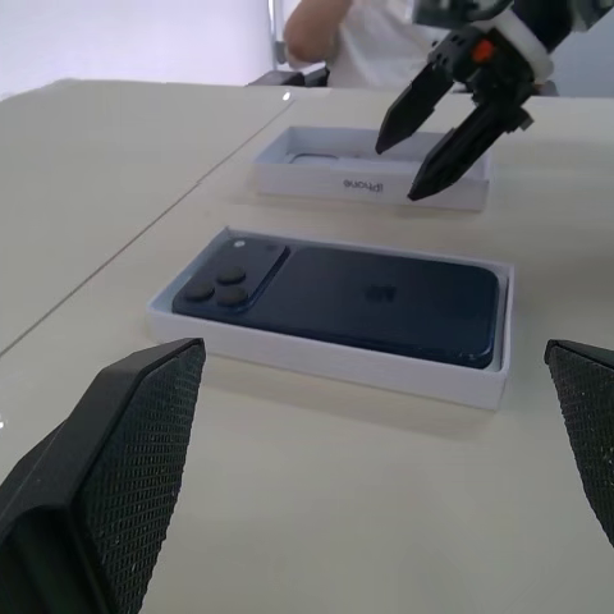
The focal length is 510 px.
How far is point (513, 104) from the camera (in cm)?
29.4
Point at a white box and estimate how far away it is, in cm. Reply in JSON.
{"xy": [450, 383], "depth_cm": 21.1}
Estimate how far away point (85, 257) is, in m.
0.344
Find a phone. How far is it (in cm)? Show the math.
Location: (427, 310)
Opposite edges: (198, 269), (495, 320)
Size in the image = √((495 - 198)² + (320 - 269)²) = 301 px
Actual size ≈ 15.0 cm
Depth = focal length × actual size / size in the image = 510 × 15.0 / 301 = 25.4 cm
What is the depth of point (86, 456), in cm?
6.1
